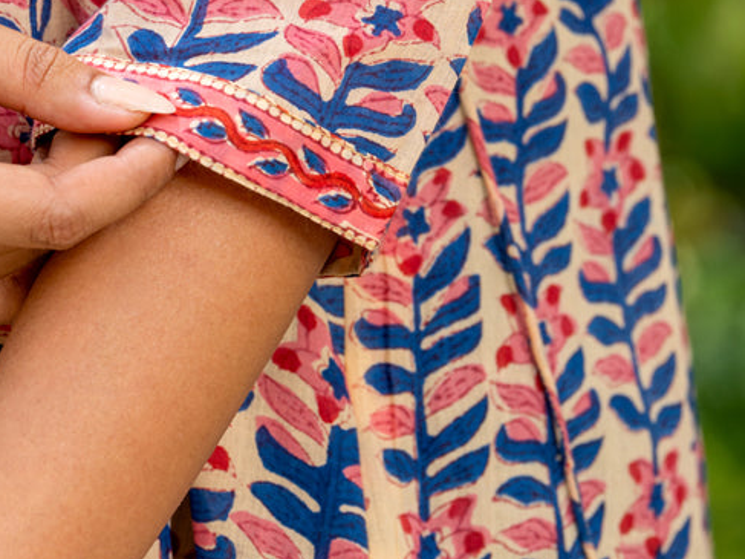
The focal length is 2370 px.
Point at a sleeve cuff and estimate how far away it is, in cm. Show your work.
Pixel: (271, 153)
Edge pixels: (81, 49), (387, 225)
Apparent size = sqrt((387 - 81)^2 + (225 - 49)^2) = 353 px
True size: about 10.8 cm
Depth = focal length * true size / apparent size = 2370 * 10.8 / 353 = 72.5 cm
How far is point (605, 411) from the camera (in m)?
0.932
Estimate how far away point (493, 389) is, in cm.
89.1
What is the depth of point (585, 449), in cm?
91.7
